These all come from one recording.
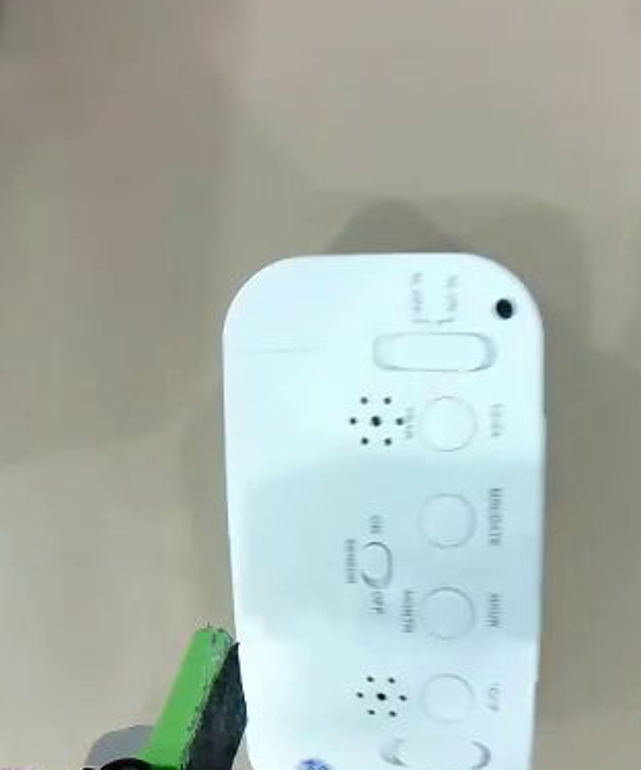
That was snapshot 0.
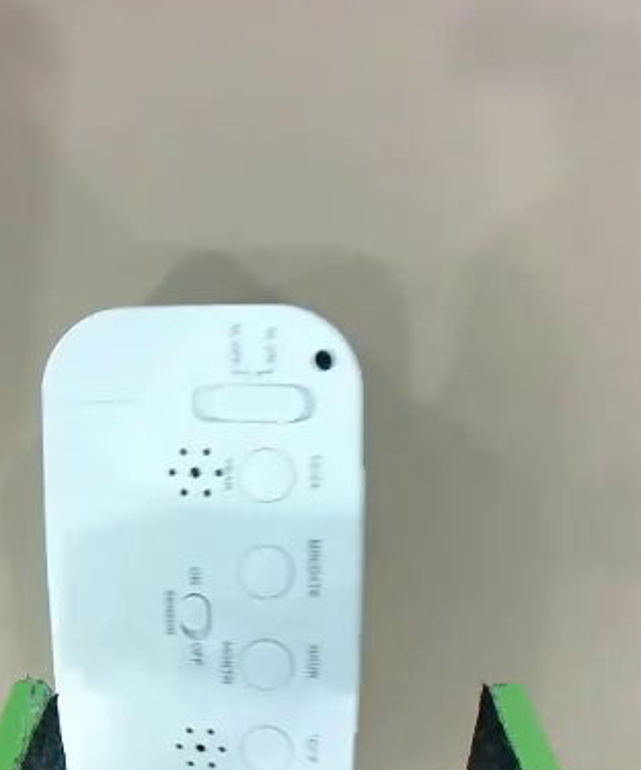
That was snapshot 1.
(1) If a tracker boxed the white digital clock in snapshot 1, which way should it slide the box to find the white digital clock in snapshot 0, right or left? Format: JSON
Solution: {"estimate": "right"}
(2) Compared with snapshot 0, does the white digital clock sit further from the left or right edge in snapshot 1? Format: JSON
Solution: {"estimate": "right"}
